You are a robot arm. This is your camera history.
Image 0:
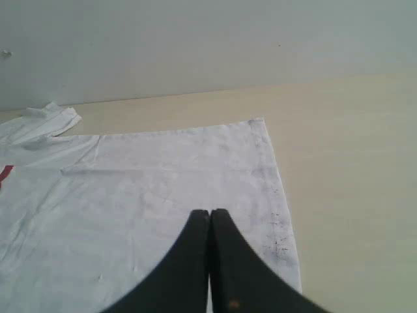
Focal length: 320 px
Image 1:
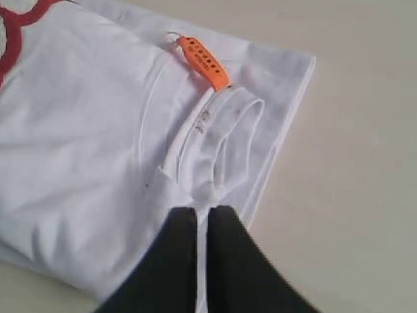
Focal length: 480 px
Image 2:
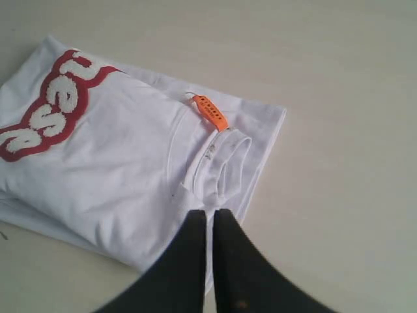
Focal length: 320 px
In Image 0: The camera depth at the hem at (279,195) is 38.7 centimetres.
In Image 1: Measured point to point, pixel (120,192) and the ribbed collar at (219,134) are 7.9 centimetres apart.
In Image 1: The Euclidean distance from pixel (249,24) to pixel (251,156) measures 12.7 centimetres.
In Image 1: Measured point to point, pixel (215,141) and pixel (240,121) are 2.5 centimetres apart.
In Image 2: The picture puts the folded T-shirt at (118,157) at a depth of 34.2 centimetres.
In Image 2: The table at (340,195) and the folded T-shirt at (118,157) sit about 23.1 centimetres from each other.
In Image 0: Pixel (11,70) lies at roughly 66.5 centimetres from the camera.
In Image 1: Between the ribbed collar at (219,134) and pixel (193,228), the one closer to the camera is pixel (193,228).
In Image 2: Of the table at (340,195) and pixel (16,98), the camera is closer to the table at (340,195).
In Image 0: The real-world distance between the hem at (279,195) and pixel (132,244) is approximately 17.8 centimetres.
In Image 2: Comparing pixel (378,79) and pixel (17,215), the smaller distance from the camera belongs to pixel (17,215).
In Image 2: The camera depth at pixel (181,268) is 7.8 centimetres.
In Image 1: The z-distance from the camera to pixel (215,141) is 33.6 centimetres.
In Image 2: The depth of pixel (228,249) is 8.7 centimetres.
